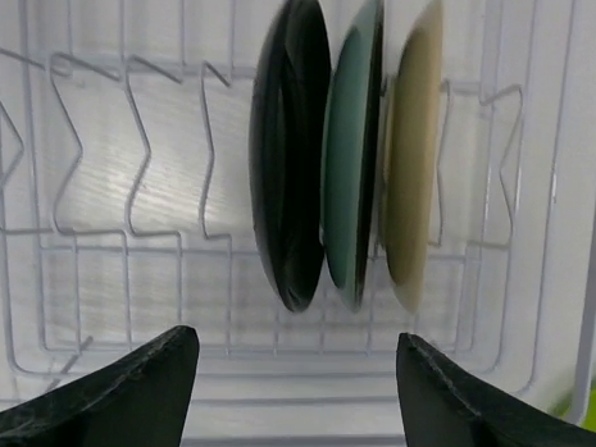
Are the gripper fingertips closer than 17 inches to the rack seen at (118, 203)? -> Yes.
